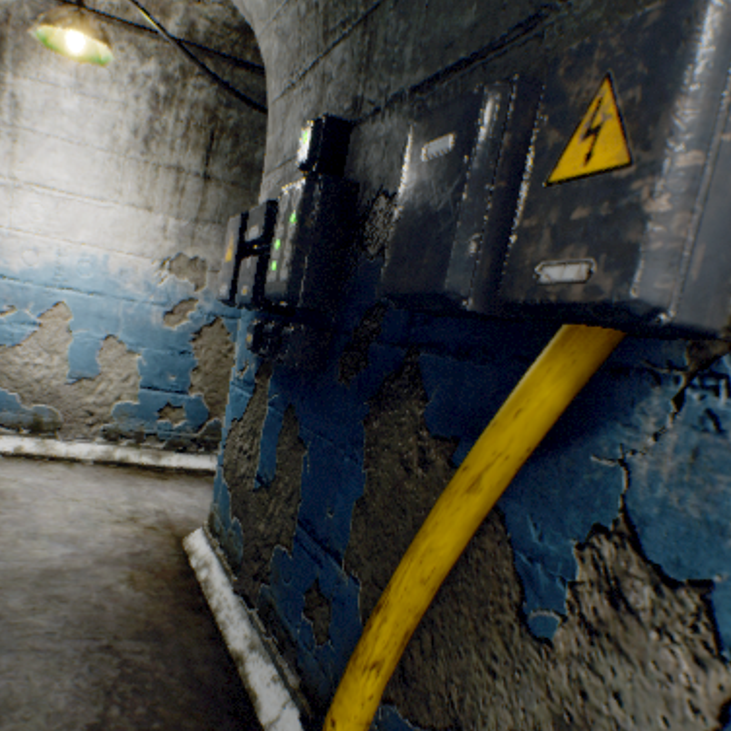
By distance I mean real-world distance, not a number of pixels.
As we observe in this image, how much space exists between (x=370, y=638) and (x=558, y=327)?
632 millimetres

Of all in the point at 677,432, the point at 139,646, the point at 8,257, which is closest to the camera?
the point at 677,432

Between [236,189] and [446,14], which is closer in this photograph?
[446,14]

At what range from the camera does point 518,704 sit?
1041 millimetres

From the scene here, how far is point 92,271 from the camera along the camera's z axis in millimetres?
4491

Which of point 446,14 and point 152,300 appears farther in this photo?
point 152,300

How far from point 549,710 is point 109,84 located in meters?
4.63

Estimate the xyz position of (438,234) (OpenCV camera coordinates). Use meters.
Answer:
(0.13, -0.24, 1.20)

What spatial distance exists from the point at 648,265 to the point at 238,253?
209cm

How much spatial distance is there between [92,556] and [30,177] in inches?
111

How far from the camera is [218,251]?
16.0ft

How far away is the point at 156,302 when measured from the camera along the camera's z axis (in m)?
4.71

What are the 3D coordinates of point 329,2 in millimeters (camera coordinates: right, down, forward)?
(-145, -1292, 2390)

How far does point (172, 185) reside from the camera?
4.68 m

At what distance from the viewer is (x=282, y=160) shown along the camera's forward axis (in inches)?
111

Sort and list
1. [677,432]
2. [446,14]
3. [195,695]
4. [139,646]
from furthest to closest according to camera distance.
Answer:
[139,646]
[195,695]
[446,14]
[677,432]

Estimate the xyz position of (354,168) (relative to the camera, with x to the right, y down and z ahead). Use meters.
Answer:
(-0.05, -0.62, 2.06)

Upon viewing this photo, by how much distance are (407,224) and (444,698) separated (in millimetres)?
966

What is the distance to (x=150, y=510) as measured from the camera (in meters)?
3.71

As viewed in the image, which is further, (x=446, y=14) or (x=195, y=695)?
(x=195, y=695)

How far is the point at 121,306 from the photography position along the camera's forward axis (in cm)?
460

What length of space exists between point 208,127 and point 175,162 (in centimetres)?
35

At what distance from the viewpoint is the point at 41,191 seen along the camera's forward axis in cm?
431
